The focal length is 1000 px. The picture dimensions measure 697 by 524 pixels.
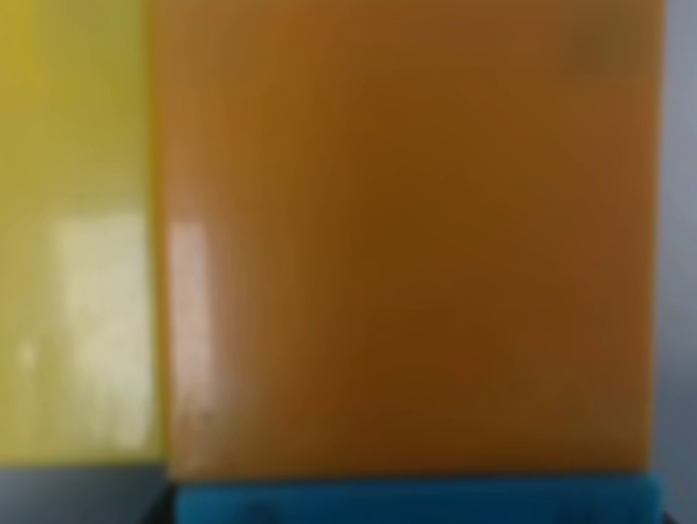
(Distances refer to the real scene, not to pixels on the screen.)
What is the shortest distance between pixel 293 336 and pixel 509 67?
30mm

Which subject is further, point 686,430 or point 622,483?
point 686,430

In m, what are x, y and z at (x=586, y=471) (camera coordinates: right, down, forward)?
(0.022, 0.019, 0.091)

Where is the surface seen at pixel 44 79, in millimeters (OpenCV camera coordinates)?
(-27, -16, 91)

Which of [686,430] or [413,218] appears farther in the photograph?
[686,430]

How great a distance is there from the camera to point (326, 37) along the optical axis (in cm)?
8.6

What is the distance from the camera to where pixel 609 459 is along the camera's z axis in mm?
91

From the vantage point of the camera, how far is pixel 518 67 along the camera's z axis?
0.283 feet

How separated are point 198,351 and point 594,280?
0.04 metres

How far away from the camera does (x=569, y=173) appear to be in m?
0.09

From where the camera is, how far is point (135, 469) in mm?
117

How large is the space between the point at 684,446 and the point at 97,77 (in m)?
0.08

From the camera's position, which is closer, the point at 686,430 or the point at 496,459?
the point at 496,459

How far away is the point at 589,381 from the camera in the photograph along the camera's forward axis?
0.09 meters

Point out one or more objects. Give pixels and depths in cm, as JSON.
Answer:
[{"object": "matte orange cube", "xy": [406, 223], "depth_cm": 8.8}]

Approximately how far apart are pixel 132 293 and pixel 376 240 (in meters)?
0.02

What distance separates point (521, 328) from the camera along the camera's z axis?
8.9 centimetres

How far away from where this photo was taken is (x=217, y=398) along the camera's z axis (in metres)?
0.09
